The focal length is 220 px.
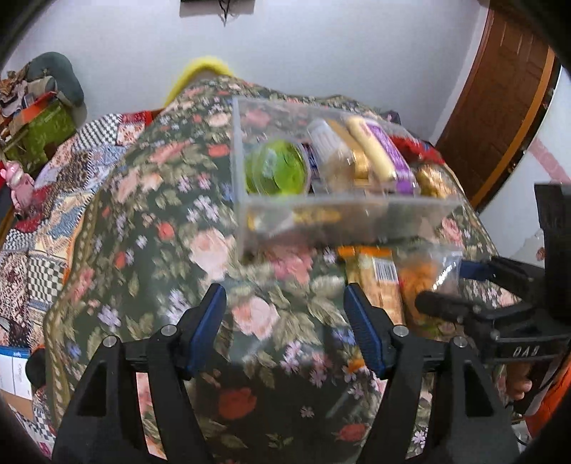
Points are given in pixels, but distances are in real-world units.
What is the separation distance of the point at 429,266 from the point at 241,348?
0.161 meters

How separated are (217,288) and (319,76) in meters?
1.534

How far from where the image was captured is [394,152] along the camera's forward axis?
0.193 metres

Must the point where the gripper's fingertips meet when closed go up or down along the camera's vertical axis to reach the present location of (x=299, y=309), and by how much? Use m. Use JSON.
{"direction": "down", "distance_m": 0.028}

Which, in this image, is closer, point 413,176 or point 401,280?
point 401,280

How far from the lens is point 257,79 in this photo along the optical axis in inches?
44.22

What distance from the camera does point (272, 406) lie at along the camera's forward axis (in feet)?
0.384

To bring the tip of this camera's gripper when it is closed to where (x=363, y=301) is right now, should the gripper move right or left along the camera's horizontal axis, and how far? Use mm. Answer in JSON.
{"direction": "right", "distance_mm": 36}

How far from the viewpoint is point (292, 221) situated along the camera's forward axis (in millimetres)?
161

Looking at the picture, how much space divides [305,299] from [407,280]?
0.282 ft

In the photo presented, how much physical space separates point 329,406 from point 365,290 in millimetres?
94

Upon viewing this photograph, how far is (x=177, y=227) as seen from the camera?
7.40 inches

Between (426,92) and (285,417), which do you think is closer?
(285,417)

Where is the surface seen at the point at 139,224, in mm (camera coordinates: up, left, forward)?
(6, 146, 183)

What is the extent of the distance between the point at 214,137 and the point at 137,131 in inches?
22.33

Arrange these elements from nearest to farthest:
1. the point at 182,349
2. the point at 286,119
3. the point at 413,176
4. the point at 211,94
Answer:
1. the point at 182,349
2. the point at 413,176
3. the point at 286,119
4. the point at 211,94

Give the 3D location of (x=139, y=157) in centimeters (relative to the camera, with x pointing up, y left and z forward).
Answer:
(11.2, 22.6, 27.0)

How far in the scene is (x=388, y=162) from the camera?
0.599ft

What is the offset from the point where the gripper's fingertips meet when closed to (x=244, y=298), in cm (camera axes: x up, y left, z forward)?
(-2.0, 3.3, 3.7)

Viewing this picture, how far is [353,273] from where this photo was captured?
0.179 metres

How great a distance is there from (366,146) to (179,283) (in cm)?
21.3

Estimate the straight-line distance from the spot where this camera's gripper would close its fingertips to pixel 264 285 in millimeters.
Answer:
51

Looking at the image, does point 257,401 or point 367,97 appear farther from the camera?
point 367,97

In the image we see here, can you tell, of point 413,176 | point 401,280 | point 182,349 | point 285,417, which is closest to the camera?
point 182,349

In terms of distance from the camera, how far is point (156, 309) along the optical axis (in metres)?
0.143

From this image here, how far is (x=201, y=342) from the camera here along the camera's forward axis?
73mm

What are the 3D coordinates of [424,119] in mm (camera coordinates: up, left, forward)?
(1070, -1331, 1595)
